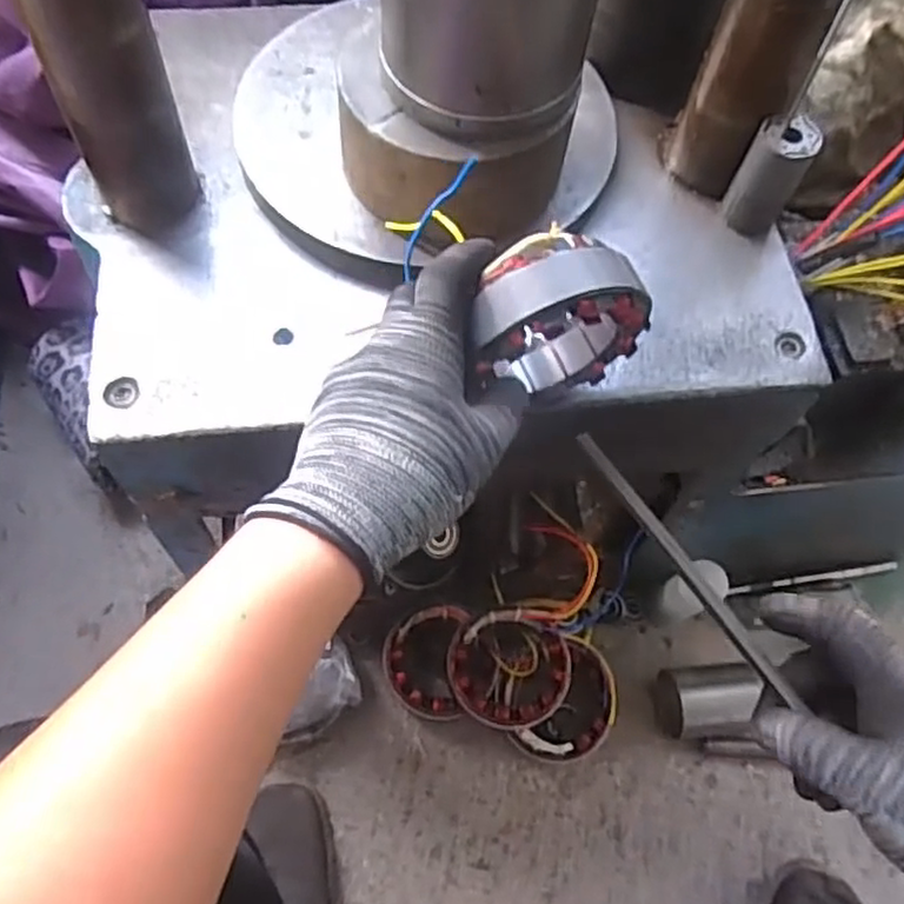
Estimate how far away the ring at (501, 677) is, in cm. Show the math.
Endpoints: (446, 670), (572, 670)
True span: about 12.4 cm
Span in pixels = 572 - 446 = 126 px
Focal length: about 790 px
Depth = focal length * true span / span in pixels = 790 * 12.4 / 126 = 77.7 cm
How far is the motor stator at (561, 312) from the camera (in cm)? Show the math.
Endpoints: (471, 310), (651, 310)
True span: about 9.7 cm
Span in pixels = 651 - 471 = 180 px
Depth = focal length * true span / span in pixels = 790 * 9.7 / 180 = 42.6 cm
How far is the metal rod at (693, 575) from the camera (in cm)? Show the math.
Endpoints: (580, 433), (801, 713)
True span: about 18.7 cm
Span in pixels = sqrt((801 - 580)^2 + (713 - 433)^2) = 357 px
Depth = focal length * true span / span in pixels = 790 * 18.7 / 357 = 41.4 cm
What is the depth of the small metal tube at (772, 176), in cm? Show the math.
Endpoints: (805, 115), (733, 230)
True span: about 9.0 cm
Span in pixels = sqrt((805 - 733)^2 + (230 - 115)^2) = 136 px
Depth = focal length * true span / span in pixels = 790 * 9.0 / 136 = 52.3 cm
